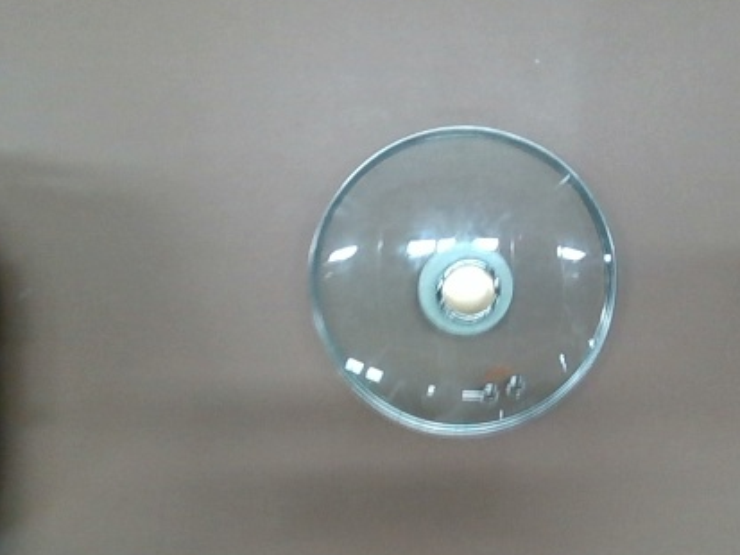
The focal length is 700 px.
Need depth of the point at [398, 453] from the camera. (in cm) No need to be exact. 55 cm.
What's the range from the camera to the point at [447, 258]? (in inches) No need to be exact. 21 in.
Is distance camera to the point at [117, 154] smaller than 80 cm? Yes.
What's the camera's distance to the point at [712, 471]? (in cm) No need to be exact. 54 cm.
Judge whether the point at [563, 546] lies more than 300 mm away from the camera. Yes.
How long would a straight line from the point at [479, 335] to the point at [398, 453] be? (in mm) 116 mm.
